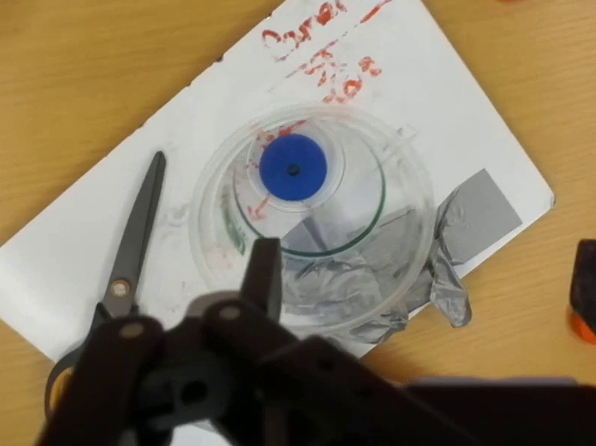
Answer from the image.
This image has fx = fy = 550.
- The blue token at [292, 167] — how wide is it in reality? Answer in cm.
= 3.7
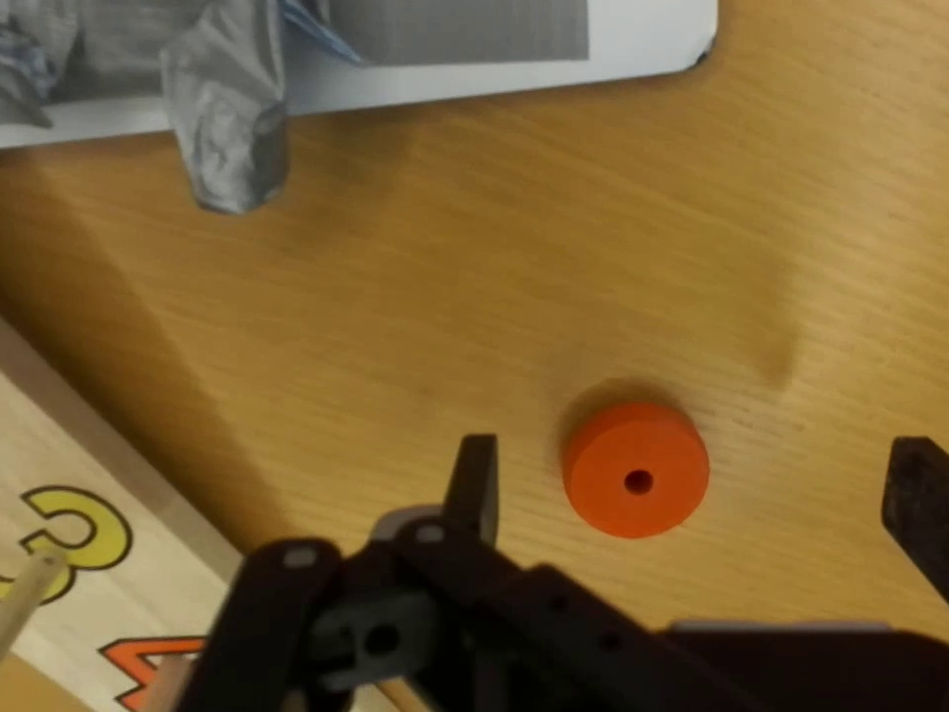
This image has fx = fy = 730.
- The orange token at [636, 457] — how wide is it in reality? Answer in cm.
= 3.8
